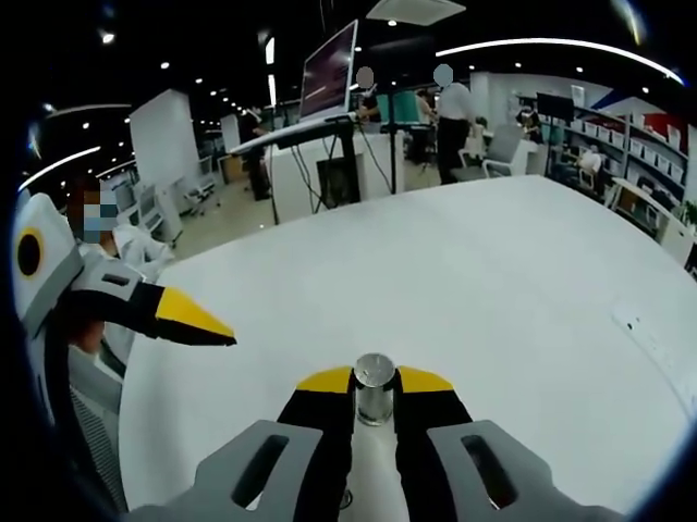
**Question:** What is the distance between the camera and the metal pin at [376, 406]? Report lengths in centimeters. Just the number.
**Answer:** 11.3

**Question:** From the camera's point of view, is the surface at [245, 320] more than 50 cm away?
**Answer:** no

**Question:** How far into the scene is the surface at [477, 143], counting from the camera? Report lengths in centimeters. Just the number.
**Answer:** 276.8

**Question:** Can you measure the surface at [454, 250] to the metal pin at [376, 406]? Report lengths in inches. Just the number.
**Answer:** 9.0

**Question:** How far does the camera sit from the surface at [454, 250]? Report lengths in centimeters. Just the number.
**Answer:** 28.6

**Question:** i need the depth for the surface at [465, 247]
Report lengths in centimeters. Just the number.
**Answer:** 29.1

